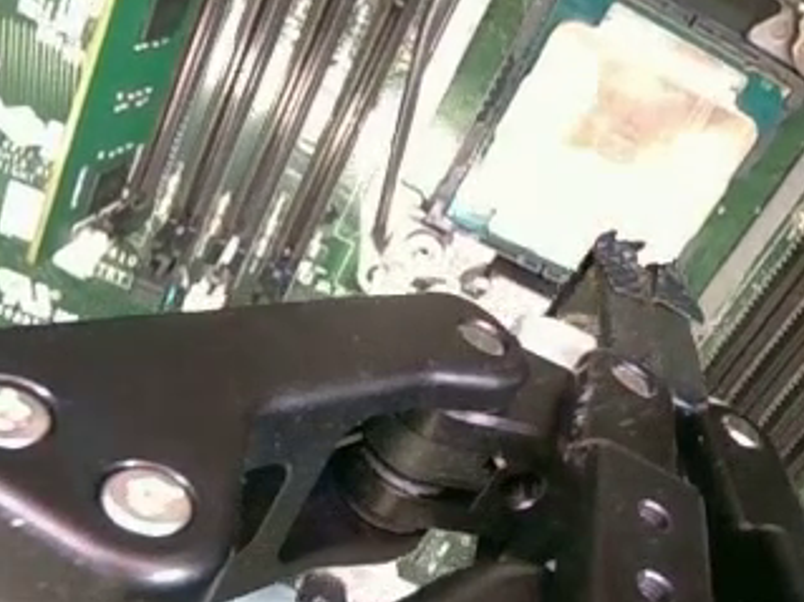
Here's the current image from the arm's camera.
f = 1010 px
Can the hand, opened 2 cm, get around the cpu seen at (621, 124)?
no
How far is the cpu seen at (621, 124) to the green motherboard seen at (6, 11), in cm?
11.2 cm
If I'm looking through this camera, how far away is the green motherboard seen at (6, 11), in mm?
178 mm
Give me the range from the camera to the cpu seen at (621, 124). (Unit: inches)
7.2 in
